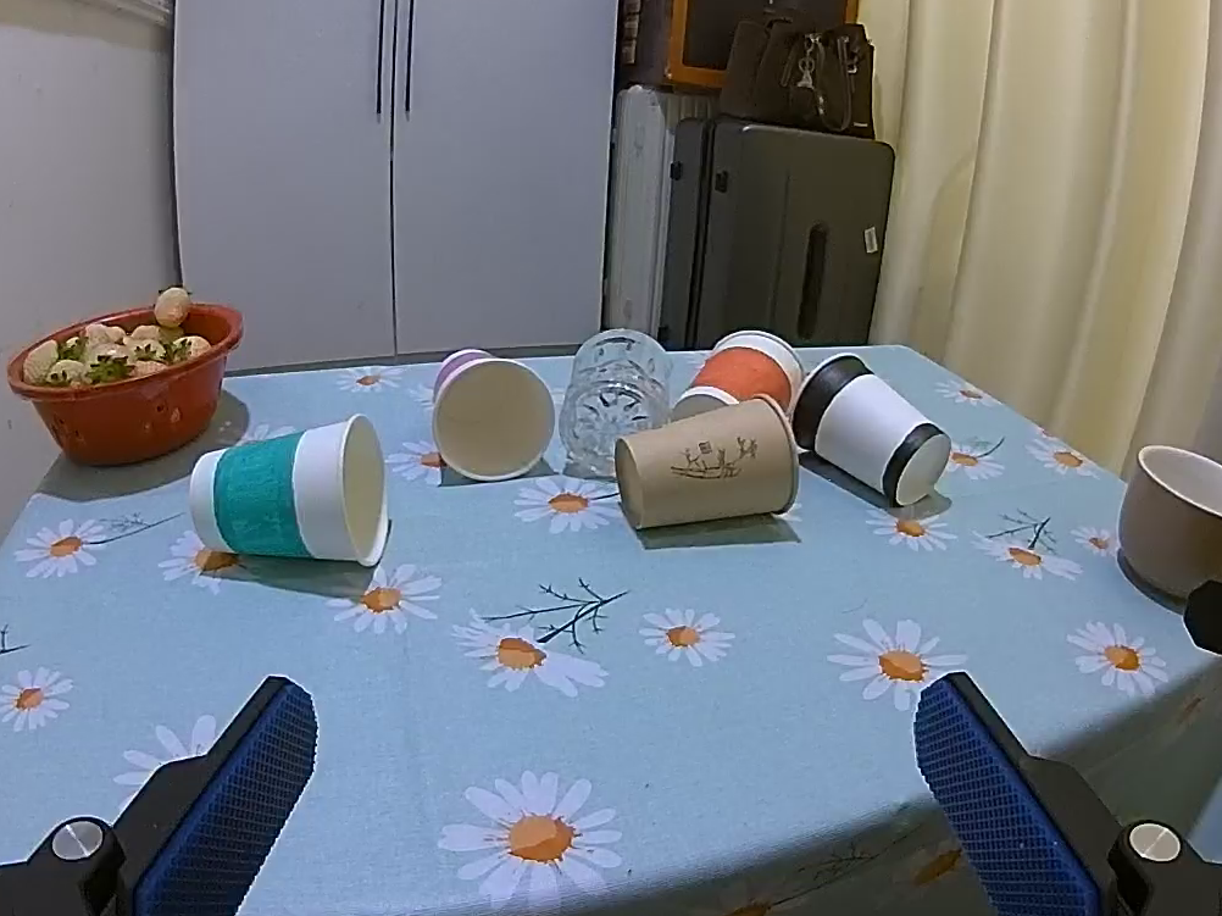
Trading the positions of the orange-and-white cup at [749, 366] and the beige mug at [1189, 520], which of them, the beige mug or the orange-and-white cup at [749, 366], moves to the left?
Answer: the beige mug
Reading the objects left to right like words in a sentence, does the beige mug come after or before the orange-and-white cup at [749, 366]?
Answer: after
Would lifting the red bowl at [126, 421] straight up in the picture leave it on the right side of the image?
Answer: no
